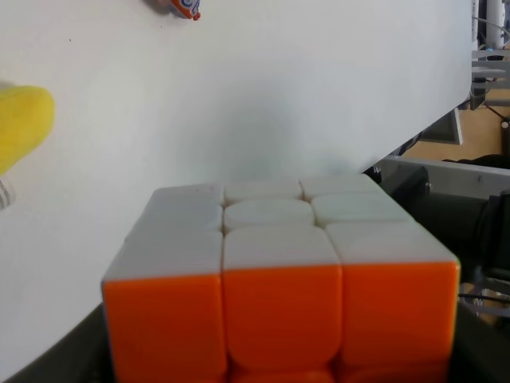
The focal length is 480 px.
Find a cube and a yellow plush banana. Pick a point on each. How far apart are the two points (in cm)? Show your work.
Cube: pixel (401, 275), depth ≈ 7.2 cm
Yellow plush banana: pixel (27, 107), depth ≈ 27.1 cm
Offset across the image ≈ 15.9 cm
Depth offset = 27.1 - 7.2 = 19.9 cm
Distance = √(offset across the image² + depth offset²) = √(15.9² + 19.9²) = 25.5 cm
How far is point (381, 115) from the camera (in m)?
0.59
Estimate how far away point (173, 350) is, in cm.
7.3
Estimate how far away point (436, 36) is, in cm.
65.6
